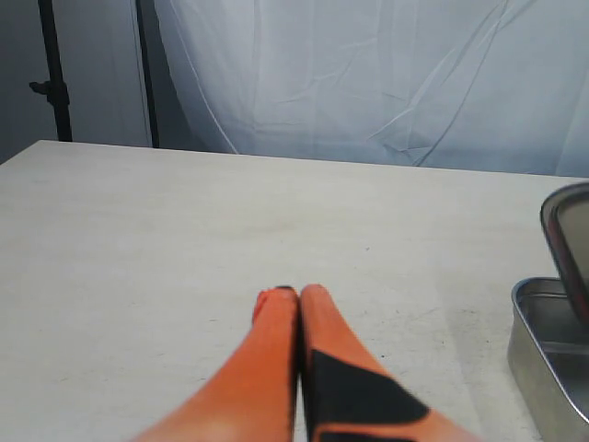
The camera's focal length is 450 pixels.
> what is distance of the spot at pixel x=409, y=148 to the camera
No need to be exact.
71 cm, roughly.
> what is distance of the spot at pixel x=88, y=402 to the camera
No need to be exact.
30 cm, roughly.
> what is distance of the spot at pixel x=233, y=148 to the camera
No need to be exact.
76 cm, roughly.
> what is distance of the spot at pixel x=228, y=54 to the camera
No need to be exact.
68 cm, roughly.
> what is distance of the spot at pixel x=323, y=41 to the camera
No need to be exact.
64 cm, roughly.
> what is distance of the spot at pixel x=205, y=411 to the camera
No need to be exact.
7 cm, roughly.
